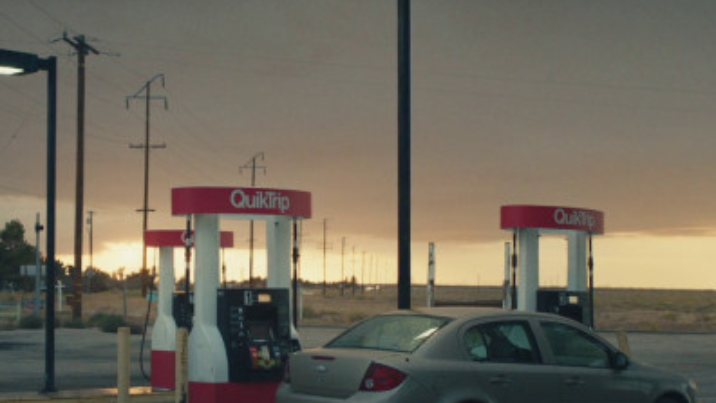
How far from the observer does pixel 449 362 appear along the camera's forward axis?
11460 mm

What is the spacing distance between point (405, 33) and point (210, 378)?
4.47m

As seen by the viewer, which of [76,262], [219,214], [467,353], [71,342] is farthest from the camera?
[76,262]

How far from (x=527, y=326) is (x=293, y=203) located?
128 inches

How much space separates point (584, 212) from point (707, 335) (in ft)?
136

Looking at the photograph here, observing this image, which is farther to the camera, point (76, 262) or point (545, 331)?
point (76, 262)

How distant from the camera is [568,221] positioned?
1717cm

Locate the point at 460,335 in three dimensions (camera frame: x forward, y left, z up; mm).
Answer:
(11755, -944, -1246)

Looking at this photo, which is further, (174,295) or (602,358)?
(174,295)

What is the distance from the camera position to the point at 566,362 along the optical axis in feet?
41.3

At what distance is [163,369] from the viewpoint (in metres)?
21.3

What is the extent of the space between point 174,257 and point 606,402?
1163 centimetres

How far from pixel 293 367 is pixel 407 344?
1.13 metres

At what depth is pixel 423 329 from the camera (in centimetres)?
1185

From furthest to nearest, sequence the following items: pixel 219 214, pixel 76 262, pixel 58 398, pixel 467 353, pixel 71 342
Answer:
pixel 76 262, pixel 71 342, pixel 58 398, pixel 219 214, pixel 467 353

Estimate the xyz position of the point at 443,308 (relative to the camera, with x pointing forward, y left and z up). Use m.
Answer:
(12.67, -0.85, -1.07)

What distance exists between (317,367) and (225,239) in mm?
10198

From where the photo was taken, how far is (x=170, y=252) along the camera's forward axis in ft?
74.5

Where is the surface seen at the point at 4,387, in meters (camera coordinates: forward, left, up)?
(22.90, 6.60, -3.48)

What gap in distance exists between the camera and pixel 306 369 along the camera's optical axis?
38.7ft

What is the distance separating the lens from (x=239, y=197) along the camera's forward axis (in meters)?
13.9

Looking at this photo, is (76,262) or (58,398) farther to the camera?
(76,262)

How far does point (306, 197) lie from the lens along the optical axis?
14.5 m
